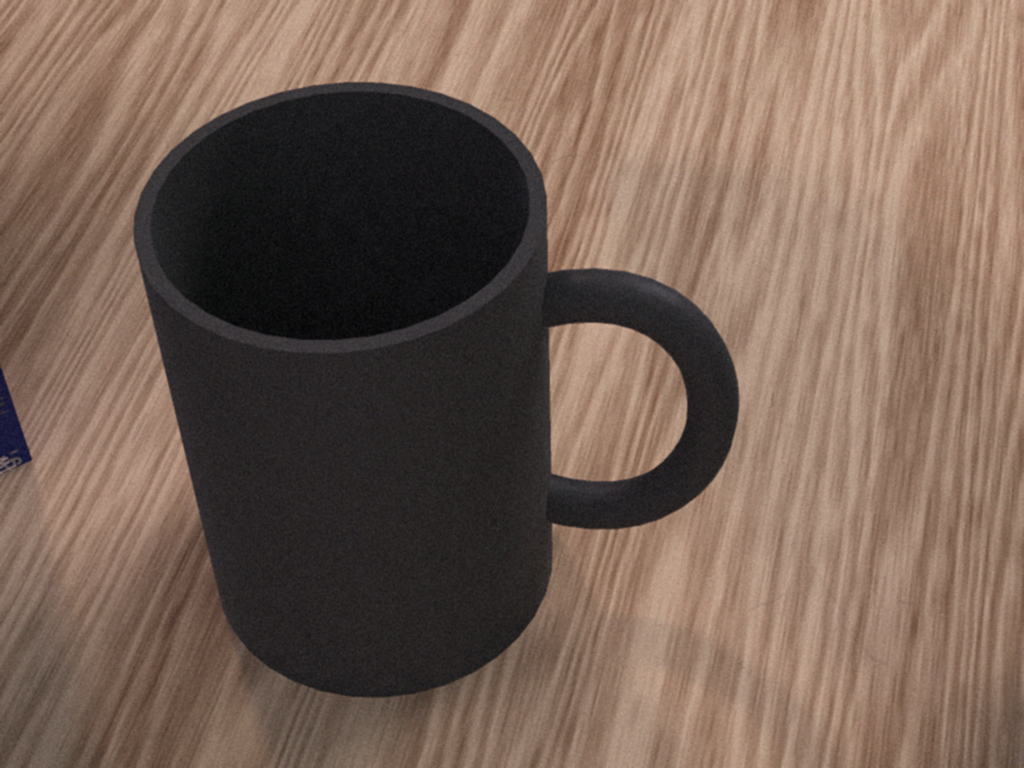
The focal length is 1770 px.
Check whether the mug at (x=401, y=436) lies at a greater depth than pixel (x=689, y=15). no
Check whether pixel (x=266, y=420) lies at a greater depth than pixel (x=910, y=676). no
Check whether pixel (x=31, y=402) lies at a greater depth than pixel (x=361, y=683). yes
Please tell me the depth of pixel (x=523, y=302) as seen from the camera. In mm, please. about 308 mm
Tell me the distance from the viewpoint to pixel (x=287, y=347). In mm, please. about 291 mm
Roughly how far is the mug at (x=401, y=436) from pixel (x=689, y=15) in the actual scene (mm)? about 258 mm
